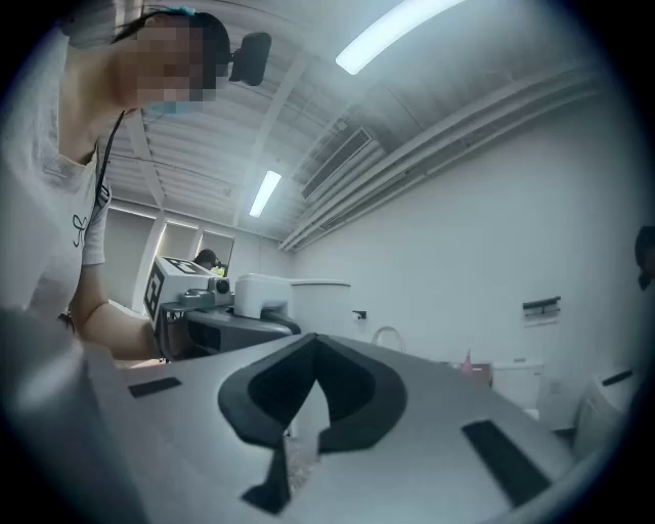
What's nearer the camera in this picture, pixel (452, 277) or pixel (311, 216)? pixel (452, 277)
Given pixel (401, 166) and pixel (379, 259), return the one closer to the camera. pixel (401, 166)
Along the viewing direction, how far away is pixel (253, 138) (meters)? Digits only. 1.34
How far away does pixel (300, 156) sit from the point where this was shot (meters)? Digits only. 1.63
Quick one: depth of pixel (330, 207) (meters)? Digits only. 2.07
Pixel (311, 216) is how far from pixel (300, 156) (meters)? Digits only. 0.92
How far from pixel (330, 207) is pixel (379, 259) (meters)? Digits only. 0.97
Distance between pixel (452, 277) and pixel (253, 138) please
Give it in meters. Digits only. 2.40
